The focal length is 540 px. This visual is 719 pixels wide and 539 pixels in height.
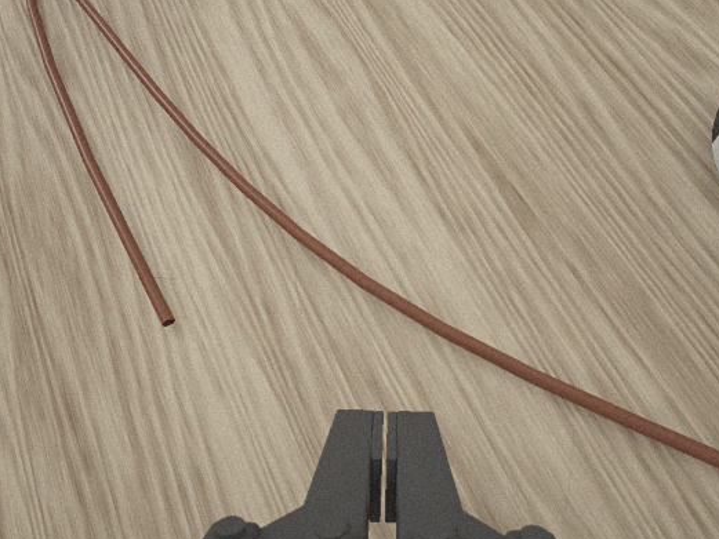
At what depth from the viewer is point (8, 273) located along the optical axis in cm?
20.5

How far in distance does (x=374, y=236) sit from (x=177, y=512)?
0.103m

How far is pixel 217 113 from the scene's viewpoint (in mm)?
207

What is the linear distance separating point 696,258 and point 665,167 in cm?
3.0

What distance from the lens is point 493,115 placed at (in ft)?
0.592

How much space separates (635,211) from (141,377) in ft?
0.542

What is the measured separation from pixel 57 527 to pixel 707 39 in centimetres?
25.9

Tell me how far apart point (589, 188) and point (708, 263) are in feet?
0.131

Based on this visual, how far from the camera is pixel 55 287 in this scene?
0.650 feet

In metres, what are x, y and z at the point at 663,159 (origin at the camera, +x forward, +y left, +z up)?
(0.163, -0.095, 0.034)

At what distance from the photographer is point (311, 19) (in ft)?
0.692

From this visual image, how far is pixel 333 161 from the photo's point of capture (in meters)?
0.189

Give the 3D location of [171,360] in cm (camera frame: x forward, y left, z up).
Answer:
(17.9, 6.1, -3.0)

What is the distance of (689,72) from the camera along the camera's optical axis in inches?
6.67

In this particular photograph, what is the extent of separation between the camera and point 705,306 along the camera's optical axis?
14.7 centimetres

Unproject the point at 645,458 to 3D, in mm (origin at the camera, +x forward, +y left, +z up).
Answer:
(140, -76, -50)

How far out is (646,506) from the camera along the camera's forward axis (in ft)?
0.448
